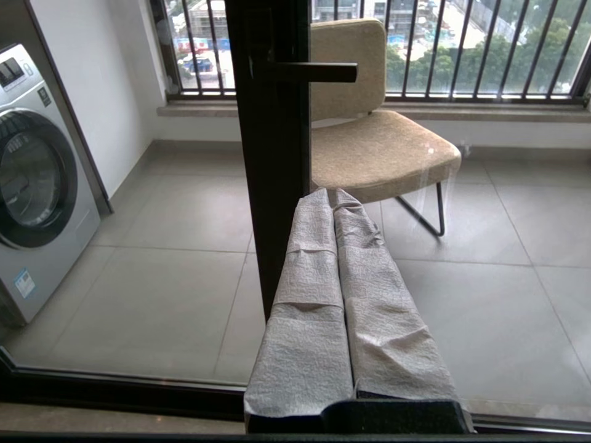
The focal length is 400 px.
**Would you say the black lever handle at (311, 72) lies more than 26 cm from where the camera is? Reply YES or NO.**
YES

**Can you estimate how far the black lever handle at (311, 72) is from the small blue-and-white sticker at (24, 282)?**
around 138 cm

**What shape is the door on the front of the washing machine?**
The washing machine's door is round.

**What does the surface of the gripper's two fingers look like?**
They are covered in a greyish, wrinkled wrapping with visible folds.

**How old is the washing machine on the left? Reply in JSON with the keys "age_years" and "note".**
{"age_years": null, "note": "The photo can't show how old the washing machine is."}

**Under 100 cm from the camera, the small blue-and-white sticker at (24, 282)? Reply YES or NO.**
NO

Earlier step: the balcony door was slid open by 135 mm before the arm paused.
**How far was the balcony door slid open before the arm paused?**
135 mm

